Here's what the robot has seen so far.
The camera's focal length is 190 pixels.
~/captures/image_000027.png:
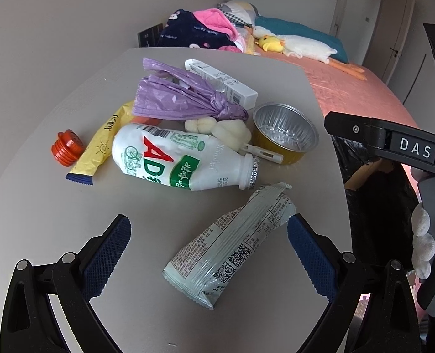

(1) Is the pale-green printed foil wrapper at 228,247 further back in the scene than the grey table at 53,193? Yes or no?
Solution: No.
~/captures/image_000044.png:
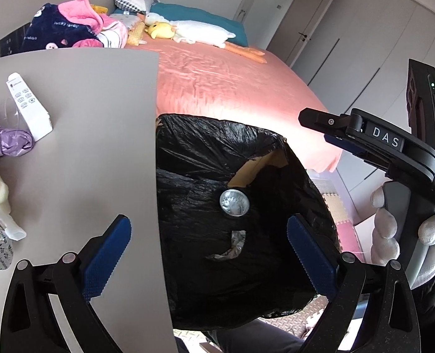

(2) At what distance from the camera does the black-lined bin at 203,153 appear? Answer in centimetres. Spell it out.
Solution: Forty-five centimetres.
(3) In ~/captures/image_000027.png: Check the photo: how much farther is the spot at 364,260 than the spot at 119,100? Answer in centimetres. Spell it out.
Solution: Twelve centimetres.
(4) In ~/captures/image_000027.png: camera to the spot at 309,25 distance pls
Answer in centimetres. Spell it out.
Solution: Two hundred centimetres.
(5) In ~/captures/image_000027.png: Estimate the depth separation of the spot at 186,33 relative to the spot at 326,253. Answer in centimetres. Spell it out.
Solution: Forty-four centimetres.
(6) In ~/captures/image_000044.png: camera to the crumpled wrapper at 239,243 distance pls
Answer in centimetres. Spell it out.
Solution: Forty-six centimetres.
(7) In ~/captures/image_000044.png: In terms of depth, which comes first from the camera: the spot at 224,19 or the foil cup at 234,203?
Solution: The foil cup at 234,203.
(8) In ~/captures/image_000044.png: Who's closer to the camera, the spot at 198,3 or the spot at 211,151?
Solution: The spot at 211,151.
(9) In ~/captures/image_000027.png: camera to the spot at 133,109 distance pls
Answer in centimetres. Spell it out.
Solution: Sixteen centimetres.
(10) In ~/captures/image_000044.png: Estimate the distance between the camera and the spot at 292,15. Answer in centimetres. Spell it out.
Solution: Two hundred ten centimetres.
